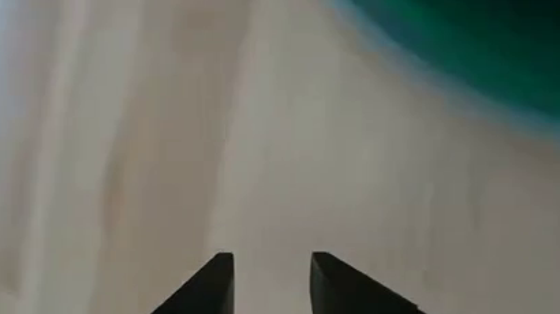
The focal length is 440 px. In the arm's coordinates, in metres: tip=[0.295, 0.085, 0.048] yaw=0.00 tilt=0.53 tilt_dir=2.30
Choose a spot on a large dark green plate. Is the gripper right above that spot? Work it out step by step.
Large dark green plate: pixel (555, 52)
Where the gripper would land: (317, 249)
Error right in the image: about 0.074 m
Error up in the image: about 0.061 m
Image right, in the arm's axes = (cos(yaw), sin(yaw)) = (cos(0.00), sin(0.00)) = (1.000, 0.000)
Image up, in the arm's axes = (-sin(yaw), cos(yaw)) = (0.000, 1.000)
Move = error right * image right + error up * image up = 0.074 * (1.000, 0.000) + 0.061 * (0.000, 1.000) = (0.074, 0.061) m
Target = tip + move = (0.295, 0.085) + (0.074, 0.061) = (0.369, 0.146) m
Distance to move = sqrt(0.074^2 + 0.061^2) = 0.096 m
Lined up (within 0.02 m)? 0.096 >= 0.02, so no
